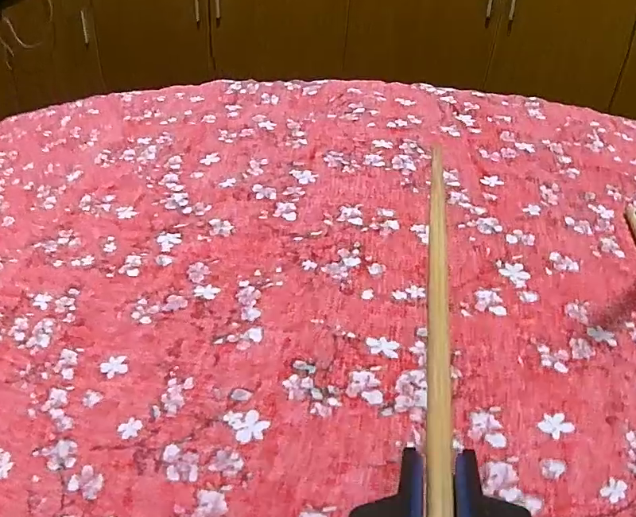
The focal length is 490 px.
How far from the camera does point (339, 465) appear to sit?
4.91 inches

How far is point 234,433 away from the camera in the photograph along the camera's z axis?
135mm

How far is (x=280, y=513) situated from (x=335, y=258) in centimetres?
10.0

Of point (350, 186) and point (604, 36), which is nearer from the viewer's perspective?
point (350, 186)

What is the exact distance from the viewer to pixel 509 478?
0.115 meters

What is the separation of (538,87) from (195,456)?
1.367 meters

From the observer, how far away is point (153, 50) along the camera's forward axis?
129.0cm

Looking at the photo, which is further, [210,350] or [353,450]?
[210,350]

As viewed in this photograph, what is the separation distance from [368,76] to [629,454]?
1301 mm

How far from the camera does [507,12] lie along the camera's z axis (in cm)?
109.6

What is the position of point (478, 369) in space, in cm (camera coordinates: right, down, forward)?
(5.0, 3.5, 14.5)

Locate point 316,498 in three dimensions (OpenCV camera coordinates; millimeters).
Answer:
(-3, 62, 118)

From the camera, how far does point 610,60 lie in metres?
1.107

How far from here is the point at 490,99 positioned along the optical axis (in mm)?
302

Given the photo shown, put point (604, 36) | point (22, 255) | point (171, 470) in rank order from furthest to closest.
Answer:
point (604, 36), point (22, 255), point (171, 470)

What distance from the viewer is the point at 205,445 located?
13.2 cm

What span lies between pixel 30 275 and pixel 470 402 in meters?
0.198
